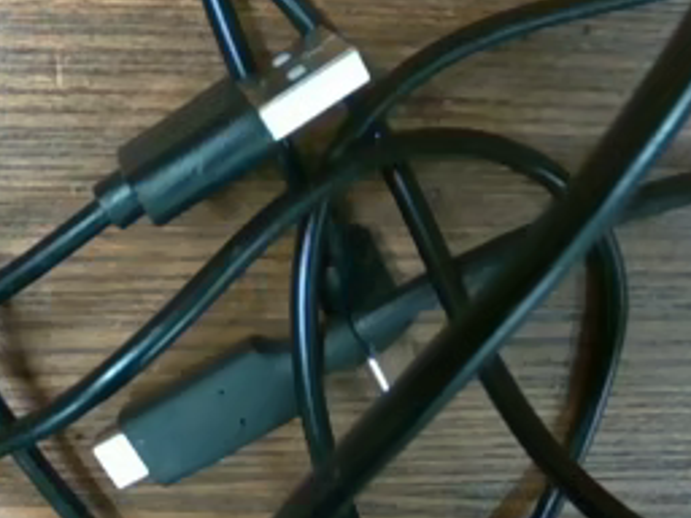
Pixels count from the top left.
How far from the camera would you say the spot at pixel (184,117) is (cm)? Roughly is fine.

about 10cm

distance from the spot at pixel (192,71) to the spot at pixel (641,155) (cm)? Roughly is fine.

about 6cm

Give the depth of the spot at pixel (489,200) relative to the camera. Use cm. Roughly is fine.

about 13cm

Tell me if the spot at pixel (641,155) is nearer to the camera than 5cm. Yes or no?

no

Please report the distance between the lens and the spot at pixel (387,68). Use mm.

about 118mm

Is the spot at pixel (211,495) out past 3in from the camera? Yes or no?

yes

